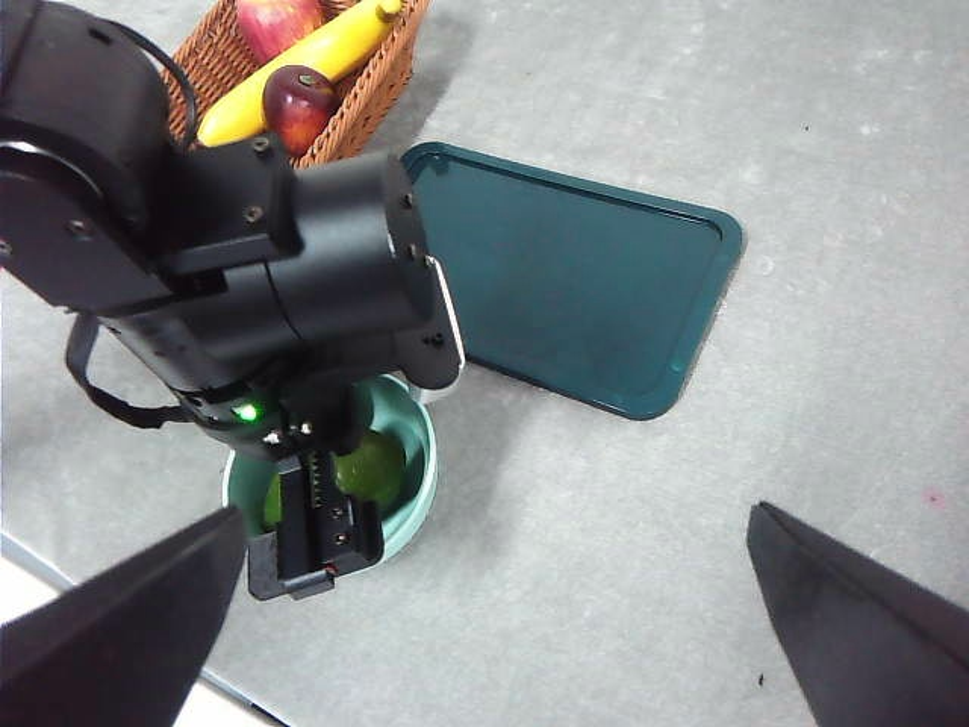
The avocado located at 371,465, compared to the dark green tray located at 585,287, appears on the left side in the image.
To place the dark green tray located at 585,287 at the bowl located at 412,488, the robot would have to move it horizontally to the left in the image.
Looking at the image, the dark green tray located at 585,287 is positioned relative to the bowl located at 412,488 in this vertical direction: up.
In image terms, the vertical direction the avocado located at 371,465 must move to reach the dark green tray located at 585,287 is up.
